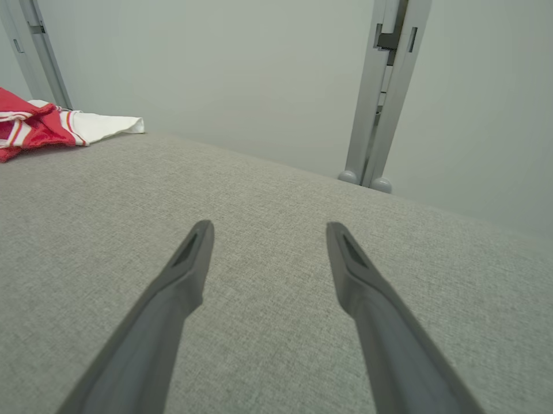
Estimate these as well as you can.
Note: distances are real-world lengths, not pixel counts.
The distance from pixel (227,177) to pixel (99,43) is 74.5 cm.
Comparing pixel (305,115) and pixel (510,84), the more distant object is pixel (305,115).
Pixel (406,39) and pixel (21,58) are 99.3 cm apart.
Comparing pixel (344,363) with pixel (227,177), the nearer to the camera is pixel (344,363).
